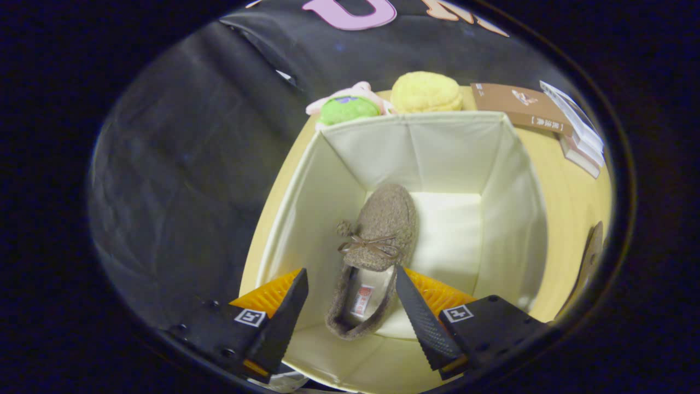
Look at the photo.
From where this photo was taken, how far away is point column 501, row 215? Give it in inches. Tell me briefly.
The distance between the lens and point column 501, row 215 is 5.7in.
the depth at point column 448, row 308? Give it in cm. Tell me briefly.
The camera sees point column 448, row 308 at a depth of 6.8cm.
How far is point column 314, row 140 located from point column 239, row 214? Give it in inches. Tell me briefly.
Point column 314, row 140 and point column 239, row 214 sit about 19.7in from each other.
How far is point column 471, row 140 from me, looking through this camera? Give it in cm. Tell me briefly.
The z-distance from the camera to point column 471, row 140 is 14.0cm.
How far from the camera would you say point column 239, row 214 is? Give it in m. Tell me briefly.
The distance between the lens and point column 239, row 214 is 0.520m.
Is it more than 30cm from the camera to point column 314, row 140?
No
